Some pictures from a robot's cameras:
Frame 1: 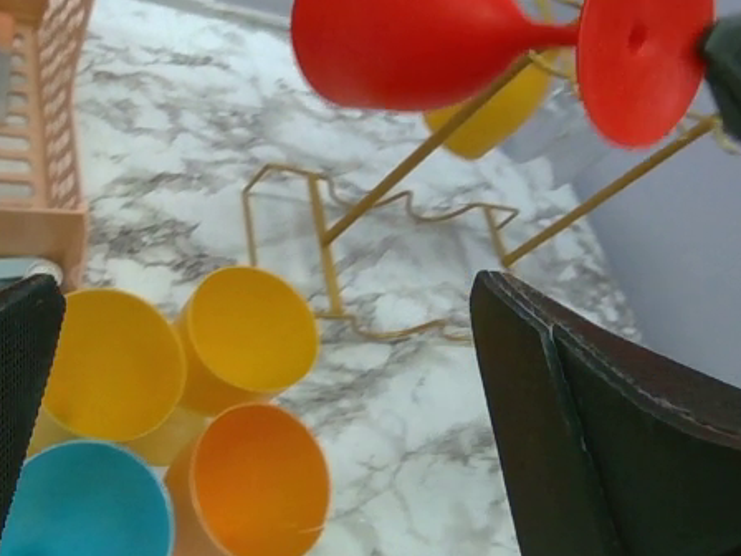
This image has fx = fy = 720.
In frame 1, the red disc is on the right.
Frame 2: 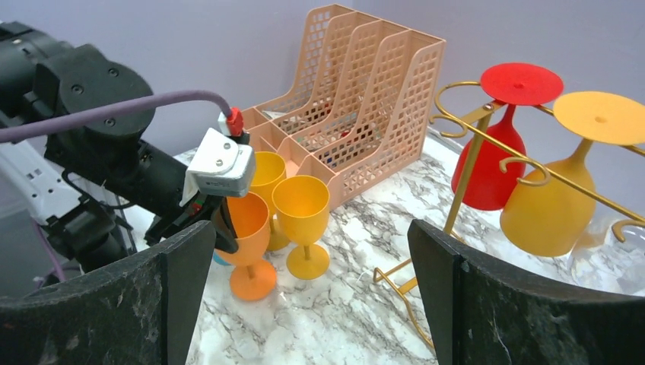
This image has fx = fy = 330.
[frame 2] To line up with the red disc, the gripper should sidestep right.
